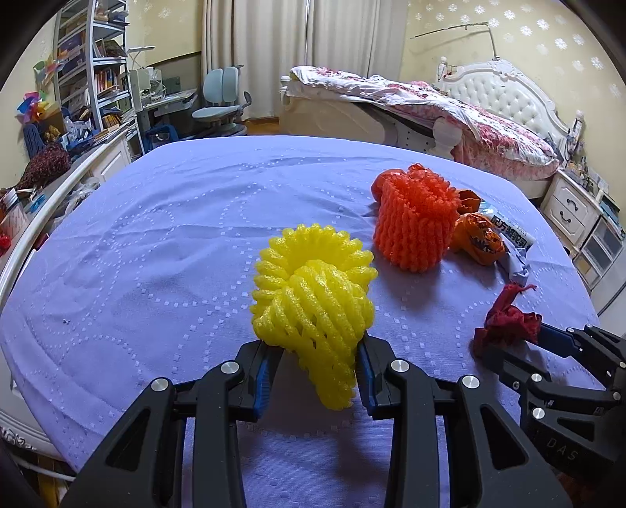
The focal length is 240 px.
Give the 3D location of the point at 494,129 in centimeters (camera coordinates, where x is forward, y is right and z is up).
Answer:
(66.6, 74.7, 55.4)

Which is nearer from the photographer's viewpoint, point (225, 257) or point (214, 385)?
point (214, 385)

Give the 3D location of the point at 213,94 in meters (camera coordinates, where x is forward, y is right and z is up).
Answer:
(1.751, -0.988, 1.641)

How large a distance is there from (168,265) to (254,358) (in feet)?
0.434

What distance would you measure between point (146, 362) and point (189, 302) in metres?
0.052

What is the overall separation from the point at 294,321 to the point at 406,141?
92.1 centimetres

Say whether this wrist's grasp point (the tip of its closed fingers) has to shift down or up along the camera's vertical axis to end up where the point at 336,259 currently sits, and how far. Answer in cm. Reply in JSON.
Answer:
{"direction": "up", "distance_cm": 3.6}

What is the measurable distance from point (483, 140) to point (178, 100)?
6.488ft

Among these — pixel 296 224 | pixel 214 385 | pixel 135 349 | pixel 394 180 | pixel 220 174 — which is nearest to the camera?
pixel 214 385

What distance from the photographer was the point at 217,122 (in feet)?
6.844

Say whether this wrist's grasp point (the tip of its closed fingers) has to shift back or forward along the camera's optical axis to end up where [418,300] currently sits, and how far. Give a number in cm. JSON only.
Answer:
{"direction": "forward", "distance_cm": 2.8}

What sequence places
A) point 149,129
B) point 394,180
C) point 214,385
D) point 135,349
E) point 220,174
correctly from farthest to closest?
point 149,129
point 220,174
point 394,180
point 135,349
point 214,385

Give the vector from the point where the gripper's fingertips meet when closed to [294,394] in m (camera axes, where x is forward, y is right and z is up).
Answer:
(-0.018, -0.010, -0.035)

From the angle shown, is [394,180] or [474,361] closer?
[474,361]

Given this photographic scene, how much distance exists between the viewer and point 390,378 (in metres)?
0.071

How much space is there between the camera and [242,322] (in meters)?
0.141

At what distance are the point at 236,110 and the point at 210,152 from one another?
1937 mm

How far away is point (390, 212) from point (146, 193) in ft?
0.957

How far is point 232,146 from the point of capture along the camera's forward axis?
35.5 centimetres

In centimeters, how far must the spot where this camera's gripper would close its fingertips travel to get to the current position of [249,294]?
5.2

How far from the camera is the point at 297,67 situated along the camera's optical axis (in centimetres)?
143.5

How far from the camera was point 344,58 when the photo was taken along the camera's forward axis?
2.092 m

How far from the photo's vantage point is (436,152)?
2.010ft

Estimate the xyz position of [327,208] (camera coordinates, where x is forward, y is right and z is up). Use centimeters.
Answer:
(22.9, 1.3, 5.3)

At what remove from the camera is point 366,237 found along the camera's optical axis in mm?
201

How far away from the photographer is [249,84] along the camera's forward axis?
204.2 cm

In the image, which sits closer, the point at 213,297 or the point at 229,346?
the point at 229,346
